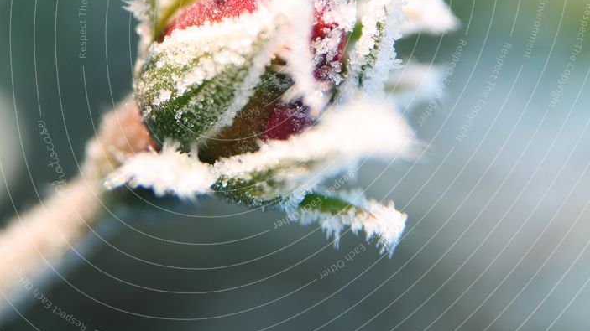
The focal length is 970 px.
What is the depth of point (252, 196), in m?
0.077
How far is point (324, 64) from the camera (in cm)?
7.4
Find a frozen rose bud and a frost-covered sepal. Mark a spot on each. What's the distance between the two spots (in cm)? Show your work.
Frozen rose bud: at (274, 79), depth ≈ 7.3 cm
Frost-covered sepal: at (324, 147), depth ≈ 7.6 cm
Gap across the image ≈ 0.7 cm
Depth gap = 7.6 − 7.3 = 0.3 cm
Straight-line distance = √(gap across the image² + depth gap²) = √(0.7² + 0.3²) = 0.8 cm
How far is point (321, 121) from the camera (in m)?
0.076
